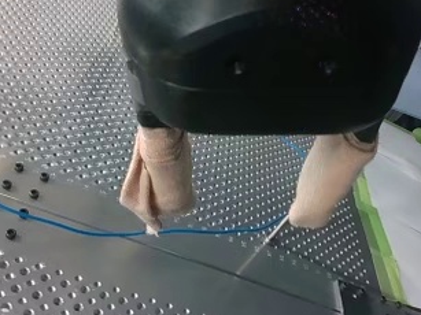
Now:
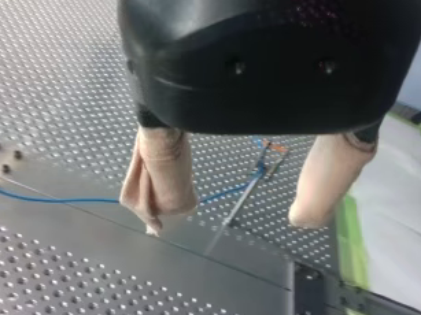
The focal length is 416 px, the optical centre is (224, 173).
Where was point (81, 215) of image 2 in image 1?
[123, 243]
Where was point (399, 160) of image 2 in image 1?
[403, 167]
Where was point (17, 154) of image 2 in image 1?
[43, 176]
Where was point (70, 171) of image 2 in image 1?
[104, 194]
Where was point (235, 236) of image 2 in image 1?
[277, 256]
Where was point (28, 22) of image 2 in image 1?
[28, 27]
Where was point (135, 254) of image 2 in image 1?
[185, 283]
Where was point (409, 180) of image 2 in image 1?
[415, 186]
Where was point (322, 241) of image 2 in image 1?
[357, 256]
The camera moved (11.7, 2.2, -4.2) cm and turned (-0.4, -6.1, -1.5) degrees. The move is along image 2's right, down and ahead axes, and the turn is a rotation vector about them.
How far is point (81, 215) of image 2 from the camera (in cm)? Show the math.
Same point in image 1: (123, 243)
Lens distortion: small
Corrected for the turn = (123, 243) rotated by (0.4, 6.1, 1.5) degrees = (167, 237)
Parallax in x = 167 - 81 = 86 px
Pixels from centre = 167 - 224 = -57 px
Depth = (focal length × move right - pixels from centre × move ahead) / parallax = (416 × 11.7 - (-57) × (-4.2)) / 86 = (4867.2 - 239.4) / 86 = 4627.8 / 86 = 53.8 cm
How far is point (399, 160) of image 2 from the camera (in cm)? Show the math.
Same point in image 1: (403, 167)
Lens distortion: small
Corrected for the turn = (403, 167) rotated by (0.4, 6.1, 1.5) degrees = (458, 169)
Parallax in x = 458 - 399 = 59 px
Pixels from centre = 458 - 224 = 234 px
Depth = (focal length × move right - pixels from centre × move ahead) / parallax = (416 × 11.7 - 234 × (-4.2)) / 59 = (4867.2 - (-982.8)) / 59 = 5850 / 59 = 99.2 cm
